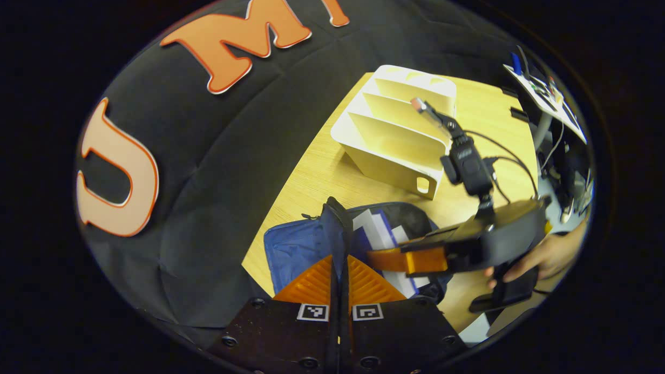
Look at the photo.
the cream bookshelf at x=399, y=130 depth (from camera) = 0.34 meters
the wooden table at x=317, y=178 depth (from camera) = 0.56 meters
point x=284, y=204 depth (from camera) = 0.57 meters
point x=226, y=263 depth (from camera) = 0.47 meters
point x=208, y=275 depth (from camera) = 0.38 meters
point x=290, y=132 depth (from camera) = 0.52 meters
